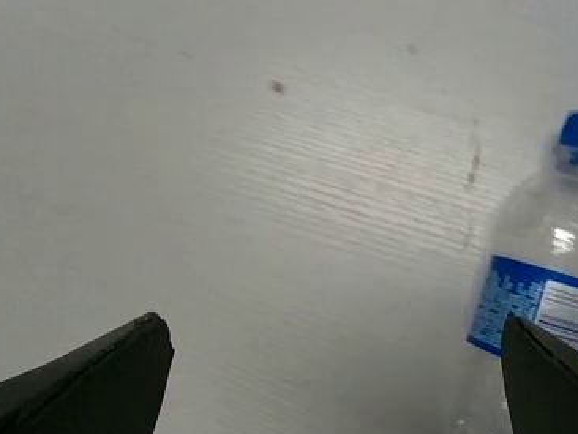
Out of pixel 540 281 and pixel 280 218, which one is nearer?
pixel 540 281

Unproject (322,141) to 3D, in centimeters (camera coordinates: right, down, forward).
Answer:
(1.9, -3.9, 32.8)

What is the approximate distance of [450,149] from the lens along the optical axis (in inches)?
12.26

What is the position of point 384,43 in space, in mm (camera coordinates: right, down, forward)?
(50, -90, 323)

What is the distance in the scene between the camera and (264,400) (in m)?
0.328

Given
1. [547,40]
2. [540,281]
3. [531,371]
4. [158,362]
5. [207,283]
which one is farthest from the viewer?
[207,283]

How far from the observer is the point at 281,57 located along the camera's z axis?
1.105 ft

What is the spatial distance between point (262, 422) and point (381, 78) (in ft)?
0.630

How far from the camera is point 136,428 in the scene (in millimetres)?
129

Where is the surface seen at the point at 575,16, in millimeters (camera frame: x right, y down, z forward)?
(143, -100, 300)

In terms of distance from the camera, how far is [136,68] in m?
0.357

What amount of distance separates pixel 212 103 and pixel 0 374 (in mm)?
197

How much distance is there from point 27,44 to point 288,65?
15.3 cm

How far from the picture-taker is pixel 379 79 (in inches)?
12.71

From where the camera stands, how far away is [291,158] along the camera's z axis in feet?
1.089

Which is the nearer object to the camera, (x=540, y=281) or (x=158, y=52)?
(x=540, y=281)

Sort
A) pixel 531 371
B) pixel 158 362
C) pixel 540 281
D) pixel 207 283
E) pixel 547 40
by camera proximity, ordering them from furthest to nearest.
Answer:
pixel 207 283 → pixel 547 40 → pixel 540 281 → pixel 158 362 → pixel 531 371

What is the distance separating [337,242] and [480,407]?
0.112 metres

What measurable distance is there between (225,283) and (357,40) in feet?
0.479

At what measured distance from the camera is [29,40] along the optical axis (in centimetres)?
37.5

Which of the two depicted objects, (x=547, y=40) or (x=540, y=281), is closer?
(x=540, y=281)

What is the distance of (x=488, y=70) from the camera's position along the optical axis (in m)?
0.309

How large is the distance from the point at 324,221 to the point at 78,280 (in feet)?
0.472
